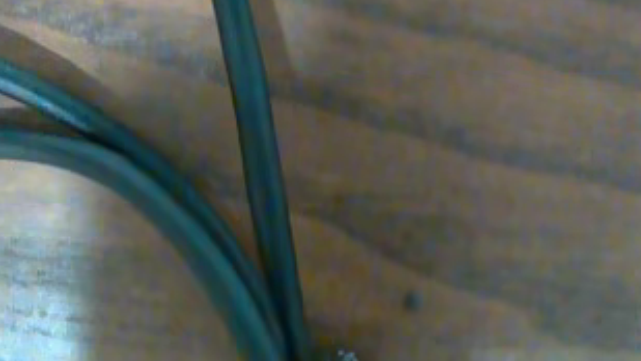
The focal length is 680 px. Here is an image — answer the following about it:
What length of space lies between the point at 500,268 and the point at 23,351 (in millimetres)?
69

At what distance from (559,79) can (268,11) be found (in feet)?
0.134

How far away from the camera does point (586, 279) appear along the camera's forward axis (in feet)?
0.315

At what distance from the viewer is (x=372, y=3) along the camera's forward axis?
92mm

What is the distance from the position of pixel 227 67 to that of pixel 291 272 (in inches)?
1.13

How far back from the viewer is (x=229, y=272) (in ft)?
0.289

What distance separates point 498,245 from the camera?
95mm

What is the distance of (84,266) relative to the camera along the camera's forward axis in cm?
9.5

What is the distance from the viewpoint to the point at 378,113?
9.3cm

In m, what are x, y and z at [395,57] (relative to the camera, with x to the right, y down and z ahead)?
(0.010, -0.017, 0.093)

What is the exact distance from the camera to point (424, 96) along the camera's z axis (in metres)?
0.093

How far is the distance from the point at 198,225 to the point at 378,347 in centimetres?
3.1

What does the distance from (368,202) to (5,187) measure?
0.051 metres

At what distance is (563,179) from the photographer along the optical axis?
95mm

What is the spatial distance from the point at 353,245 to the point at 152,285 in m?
0.029

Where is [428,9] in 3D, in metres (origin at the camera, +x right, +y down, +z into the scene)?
(0.015, -0.023, 0.092)

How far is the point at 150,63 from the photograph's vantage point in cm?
9.2

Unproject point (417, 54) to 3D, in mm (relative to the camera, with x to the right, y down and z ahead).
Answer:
(13, -17, 93)
